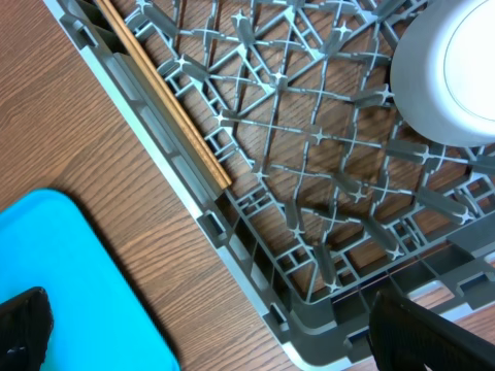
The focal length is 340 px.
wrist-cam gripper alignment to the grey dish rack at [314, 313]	Right 4.0 inches, down 7.1 inches
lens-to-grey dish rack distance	12.9 inches
